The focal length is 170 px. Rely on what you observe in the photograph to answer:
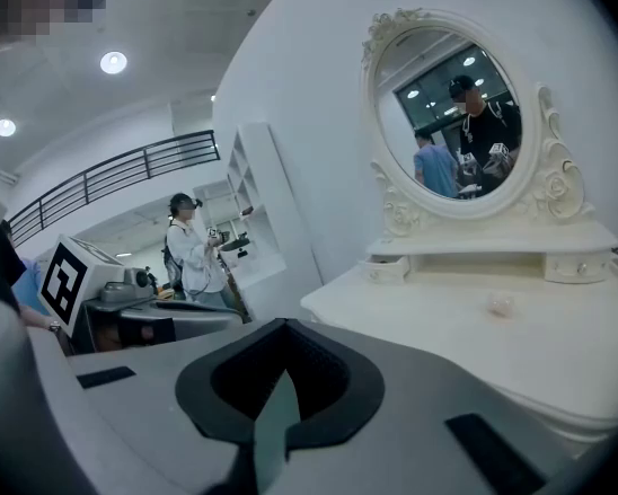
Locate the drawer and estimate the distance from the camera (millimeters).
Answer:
(390, 270), 521 millimeters

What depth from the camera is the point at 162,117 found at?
98.78 inches

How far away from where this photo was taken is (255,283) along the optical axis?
112.5cm

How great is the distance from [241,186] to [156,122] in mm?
3822

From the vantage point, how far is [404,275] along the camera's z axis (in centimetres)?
53.8

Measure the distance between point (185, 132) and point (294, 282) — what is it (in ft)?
14.095

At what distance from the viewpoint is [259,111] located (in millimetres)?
1166

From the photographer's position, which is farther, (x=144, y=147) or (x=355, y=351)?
(x=144, y=147)

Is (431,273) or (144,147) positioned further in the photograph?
(144,147)

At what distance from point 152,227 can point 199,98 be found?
11.565ft

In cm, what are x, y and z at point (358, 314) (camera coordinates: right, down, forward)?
(13.8, 18.6, 45.9)

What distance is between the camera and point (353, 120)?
608 mm

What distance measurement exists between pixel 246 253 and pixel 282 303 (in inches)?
59.09

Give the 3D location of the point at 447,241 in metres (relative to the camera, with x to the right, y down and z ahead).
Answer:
(0.427, -0.011, 0.456)

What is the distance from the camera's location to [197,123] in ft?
9.641

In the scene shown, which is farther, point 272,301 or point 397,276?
point 272,301

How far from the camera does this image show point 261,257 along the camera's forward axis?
6.046 feet

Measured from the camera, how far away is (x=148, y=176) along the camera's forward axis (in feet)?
7.688
